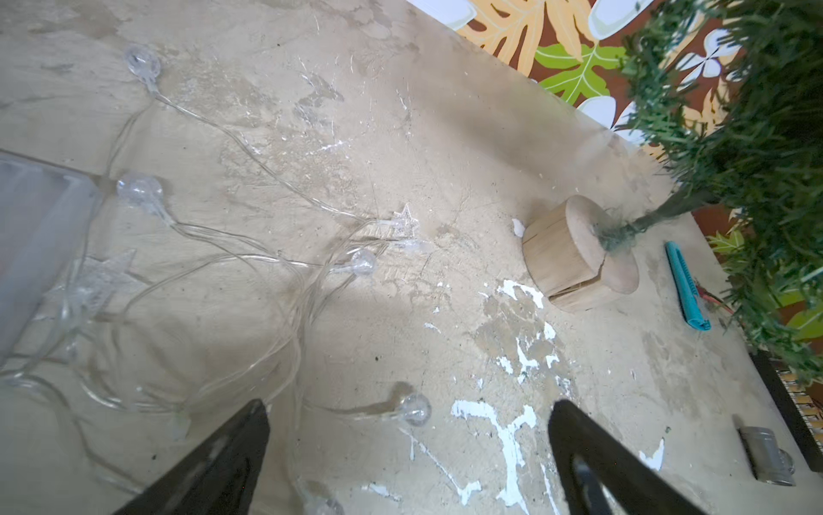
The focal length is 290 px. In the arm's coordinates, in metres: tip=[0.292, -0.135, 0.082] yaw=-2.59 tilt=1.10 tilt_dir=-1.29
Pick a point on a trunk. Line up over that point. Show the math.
Trunk: at (681, 202)
Where the gripper would land: (346, 428)
Error right in the image ~ 0.194 m
Error up in the image ~ 0.131 m
Image right, in the arm's axes = (cos(yaw), sin(yaw)) = (cos(-2.59), sin(-2.59)) = (-0.852, -0.524)
Image up, in the arm's axes = (-sin(yaw), cos(yaw)) = (0.524, -0.852)
Move = error right * image right + error up * image up = 0.194 * (-0.852, -0.524) + 0.131 * (0.524, -0.852) = (-0.097, -0.213) m
Target = tip + move = (0.292, -0.135) + (-0.097, -0.213) = (0.195, -0.348) m
Length of the move = sqrt((-0.097)**2 + (-0.213)**2) = 0.234 m
Lined up before the move (within 0.02 m)? 0.234 >= 0.02, so no
